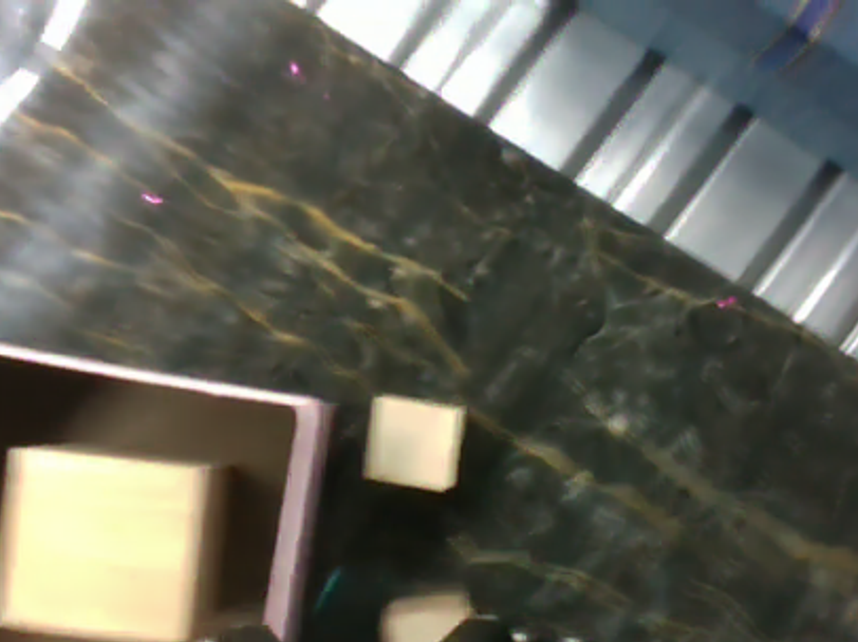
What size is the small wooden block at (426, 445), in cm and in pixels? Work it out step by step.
Actual size: about 3.3 cm
Opposite edges: (368, 437), (460, 450)
Size in pixels = sqrt((460 - 368)^2 + (450 - 437)^2) = 93 px
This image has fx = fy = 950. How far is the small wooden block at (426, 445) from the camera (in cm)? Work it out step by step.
Depth = focal length * actual size / size in pixels = 950 * 3.3 / 93 = 33.7 cm
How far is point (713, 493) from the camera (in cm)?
36.5
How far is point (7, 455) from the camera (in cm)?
37.1
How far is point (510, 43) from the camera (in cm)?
37.5
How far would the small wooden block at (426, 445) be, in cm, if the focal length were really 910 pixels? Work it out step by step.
Depth = focal length * actual size / size in pixels = 910 * 3.3 / 93 = 32.3 cm
